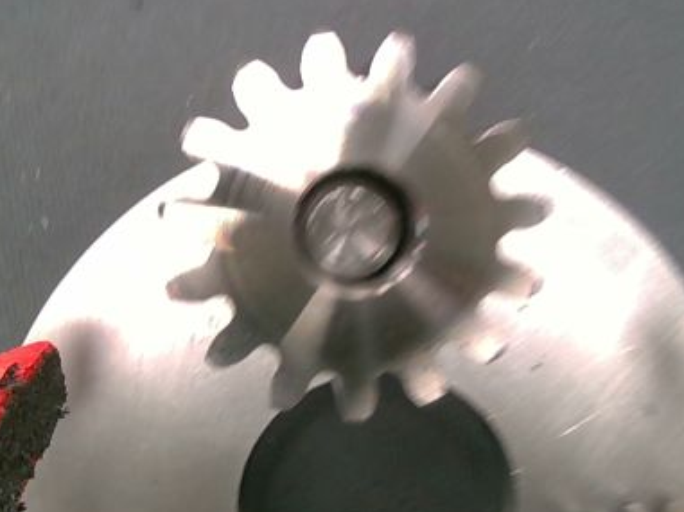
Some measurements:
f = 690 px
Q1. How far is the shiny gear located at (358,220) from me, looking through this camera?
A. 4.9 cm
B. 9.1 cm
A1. B

